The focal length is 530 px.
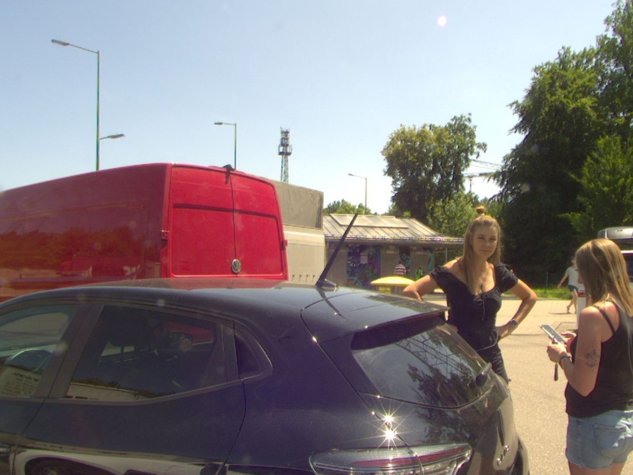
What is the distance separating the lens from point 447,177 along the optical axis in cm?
6272

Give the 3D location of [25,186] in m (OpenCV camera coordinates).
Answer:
(-3.57, -0.59, 6.66)

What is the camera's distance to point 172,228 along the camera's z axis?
196 inches

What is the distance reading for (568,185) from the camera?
51.3 m

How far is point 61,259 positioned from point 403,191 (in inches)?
2372

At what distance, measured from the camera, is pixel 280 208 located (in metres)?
6.33

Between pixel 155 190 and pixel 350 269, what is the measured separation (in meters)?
24.6

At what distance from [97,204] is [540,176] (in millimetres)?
49658

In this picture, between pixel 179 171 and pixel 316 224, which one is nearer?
pixel 179 171

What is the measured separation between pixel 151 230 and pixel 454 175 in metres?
62.4

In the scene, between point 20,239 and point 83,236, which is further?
point 20,239

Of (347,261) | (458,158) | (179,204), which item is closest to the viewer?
(179,204)

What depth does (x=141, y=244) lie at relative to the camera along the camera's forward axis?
5068 millimetres

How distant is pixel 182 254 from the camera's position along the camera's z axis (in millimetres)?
5049

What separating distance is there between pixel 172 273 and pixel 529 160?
5048 centimetres

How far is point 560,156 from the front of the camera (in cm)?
5224

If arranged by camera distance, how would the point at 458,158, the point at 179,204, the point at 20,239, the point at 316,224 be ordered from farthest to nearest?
the point at 458,158 > the point at 316,224 > the point at 20,239 > the point at 179,204

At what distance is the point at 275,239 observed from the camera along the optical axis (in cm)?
612

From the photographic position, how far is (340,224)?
3025 centimetres

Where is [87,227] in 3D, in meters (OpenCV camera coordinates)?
(-2.40, -0.10, 5.66)

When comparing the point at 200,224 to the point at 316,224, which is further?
the point at 316,224

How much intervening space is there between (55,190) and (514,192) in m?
54.5

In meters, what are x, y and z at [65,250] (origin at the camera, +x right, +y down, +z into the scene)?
(-2.72, 0.14, 5.83)
